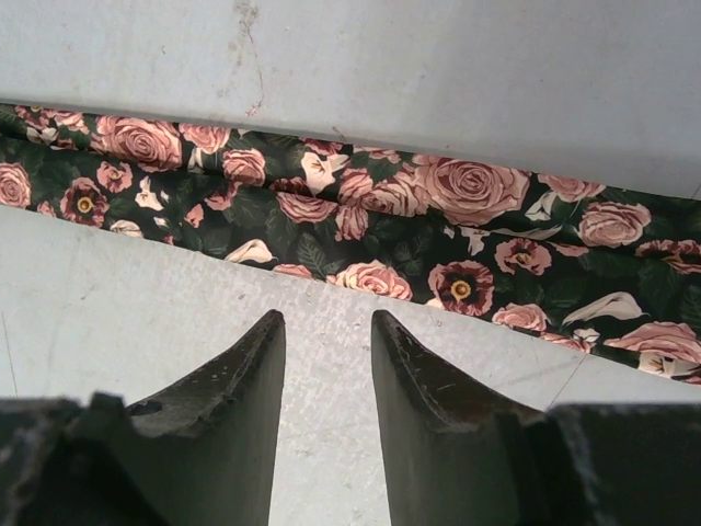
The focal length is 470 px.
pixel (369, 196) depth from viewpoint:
181 mm.
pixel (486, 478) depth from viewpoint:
51 mm.
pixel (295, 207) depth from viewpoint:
182 mm.
